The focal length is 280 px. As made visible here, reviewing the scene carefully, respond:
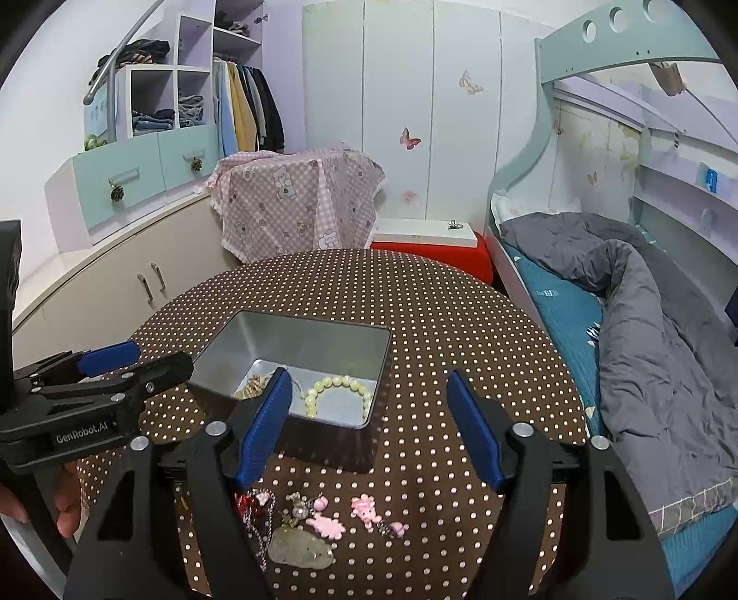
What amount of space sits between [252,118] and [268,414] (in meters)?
1.417

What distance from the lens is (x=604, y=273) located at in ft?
2.536

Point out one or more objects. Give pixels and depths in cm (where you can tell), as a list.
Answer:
- tin [295, 333]: 23.9 cm
- chain [258, 531]
- pale flat stone [300, 547]

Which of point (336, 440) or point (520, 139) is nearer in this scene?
point (336, 440)

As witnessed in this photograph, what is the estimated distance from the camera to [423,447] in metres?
0.195

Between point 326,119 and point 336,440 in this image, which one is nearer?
point 336,440

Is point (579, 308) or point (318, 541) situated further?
point (579, 308)

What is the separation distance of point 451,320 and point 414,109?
144.5cm

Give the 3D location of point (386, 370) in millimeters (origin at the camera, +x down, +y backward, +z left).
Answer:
(48, -193, -13)

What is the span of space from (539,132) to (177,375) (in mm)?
1803

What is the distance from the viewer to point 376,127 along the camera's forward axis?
1.379 metres

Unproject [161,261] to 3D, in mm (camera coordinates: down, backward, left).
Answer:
(-125, -731, 656)

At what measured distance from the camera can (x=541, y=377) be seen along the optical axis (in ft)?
0.797

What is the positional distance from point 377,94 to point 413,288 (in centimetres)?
142.1

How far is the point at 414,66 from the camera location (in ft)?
3.757

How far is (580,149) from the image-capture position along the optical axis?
1.171 meters

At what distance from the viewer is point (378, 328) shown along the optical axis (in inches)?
8.51

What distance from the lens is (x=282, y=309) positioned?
35.4cm
